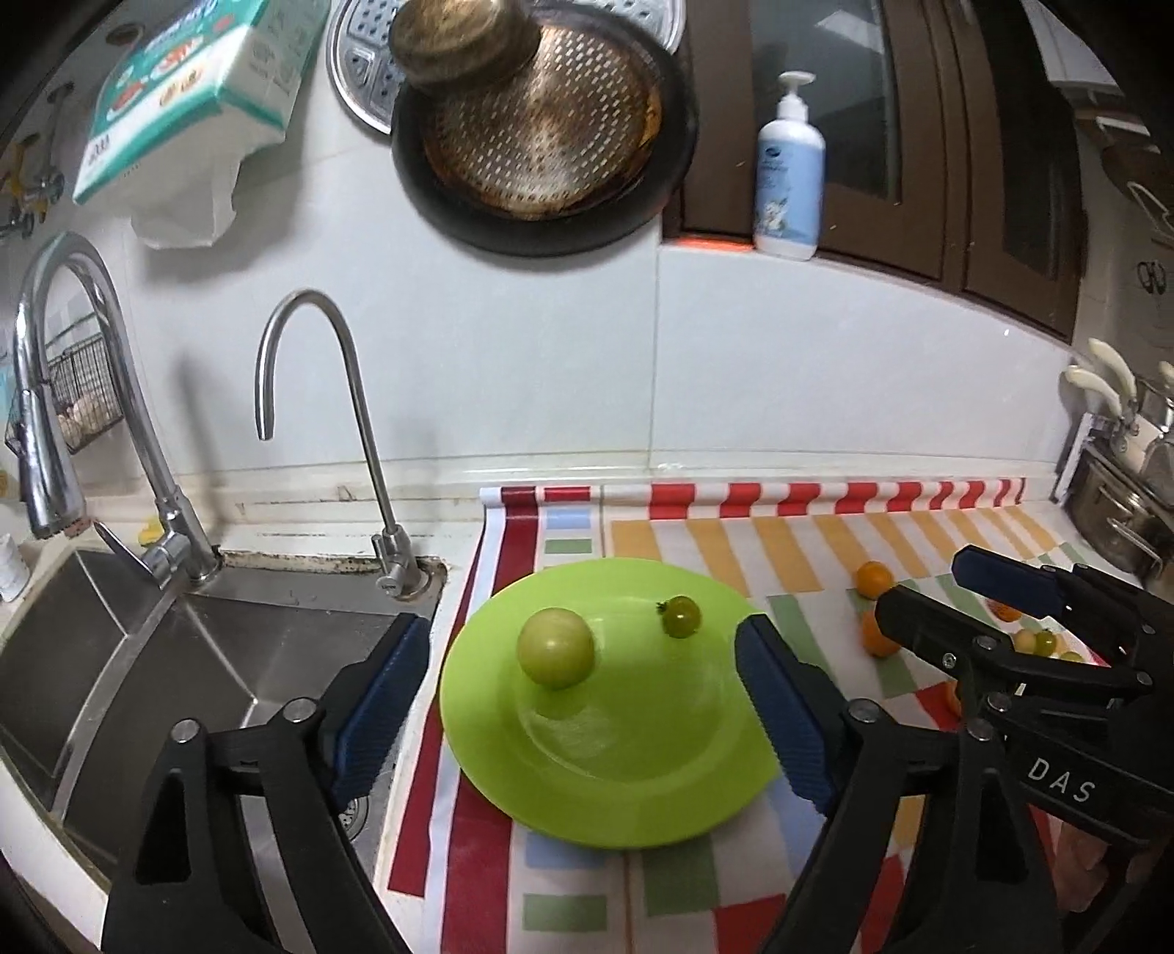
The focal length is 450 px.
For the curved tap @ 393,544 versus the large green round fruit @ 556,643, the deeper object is the curved tap.
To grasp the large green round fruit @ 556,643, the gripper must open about 5 cm.
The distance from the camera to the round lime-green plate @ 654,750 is 22 cm.
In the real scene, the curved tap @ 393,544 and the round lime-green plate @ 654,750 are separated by 25 cm, point to point.
